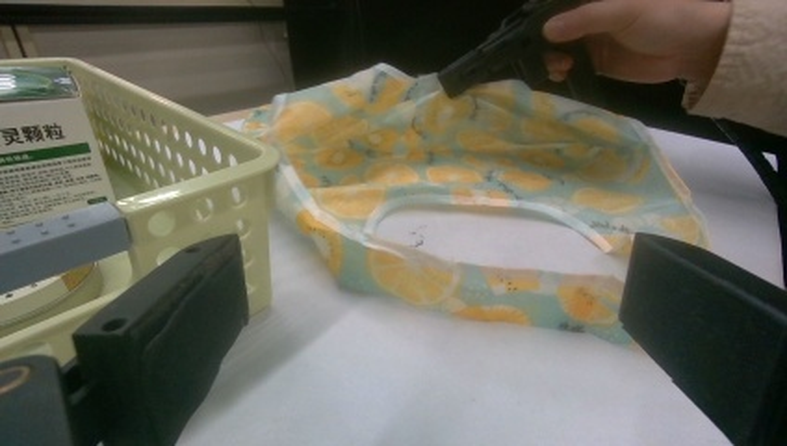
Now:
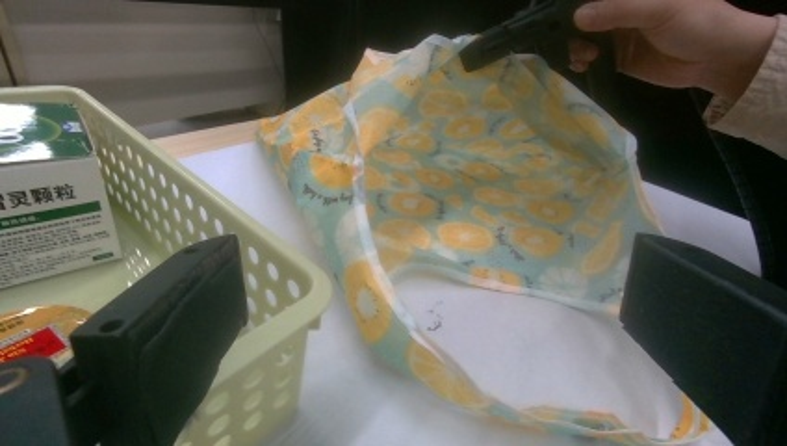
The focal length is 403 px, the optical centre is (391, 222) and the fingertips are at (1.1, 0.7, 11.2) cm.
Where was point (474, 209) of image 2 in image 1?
[464, 156]
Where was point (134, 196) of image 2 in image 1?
[124, 145]
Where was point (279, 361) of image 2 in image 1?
[241, 233]
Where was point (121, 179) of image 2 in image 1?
[114, 133]
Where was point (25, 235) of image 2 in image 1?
[20, 173]
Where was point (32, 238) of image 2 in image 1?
[28, 177]
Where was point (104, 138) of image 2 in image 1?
[99, 98]
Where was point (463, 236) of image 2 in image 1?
[451, 177]
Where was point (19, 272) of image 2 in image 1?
[18, 211]
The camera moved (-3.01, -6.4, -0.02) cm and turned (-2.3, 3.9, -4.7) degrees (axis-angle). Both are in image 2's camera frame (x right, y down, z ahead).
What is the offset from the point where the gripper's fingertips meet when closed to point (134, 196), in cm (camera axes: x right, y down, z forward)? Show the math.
Match in image 1: (124, 145)
Lens distortion: small
Without the rotation = (124, 145) rotated by (2.3, -3.9, 4.7) degrees = (88, 100)
Disparity in y = 100 - 196 = -96 px
Pixels from centre = 100 - 222 = -122 px
Depth = (focal length * move down - pixels from centre * move ahead) / disparity = (403 * (-6.4) - (-122) * (-0.02)) / (-96) = (-2579.2 - 2.44) / (-96) = -2581.64 / (-96) = 26.9 cm
Right of the camera: about -17.3 cm
Down from the camera: about -1.8 cm
From the fingertips = (right, down, depth) - fingertips = (-17.3, -1.8, 26.9) - (1.1, 0.7, 11.2) = (-18.4, -2.5, 15.7) cm
Is that point where the fingertips would close? no
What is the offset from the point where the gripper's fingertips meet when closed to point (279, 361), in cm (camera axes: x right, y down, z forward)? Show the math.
Match in image 1: (241, 233)
Lens distortion: small
Without the rotation = (241, 233) rotated by (2.3, -3.9, 4.7) degrees = (209, 203)
Disparity in y = 203 - 361 = -158 px
Pixels from centre = 203 - 222 = -19 px
Depth = (focal length * move down - pixels from centre * move ahead) / disparity = (403 * (-6.4) - (-19) * (-0.02)) / (-158) = (-2579.2 - 0.38) / (-158) = -2579.58 / (-158) = 16.3 cm
Right of the camera = (x - centre x) * depth / focal length = (279 - 391) * 16.3 / 403 = -4.5 cm
Down from the camera = (y - centre y) * depth / focal length = (361 - 222) * 16.3 / 403 = 5.6 cm
From the fingertips = (right, down, depth) - fingertips = (-4.5, 5.6, 16.3) - (1.1, 0.7, 11.2) = (-5.6, 4.9, 5.1) cm
Is that point where the fingertips would close? no
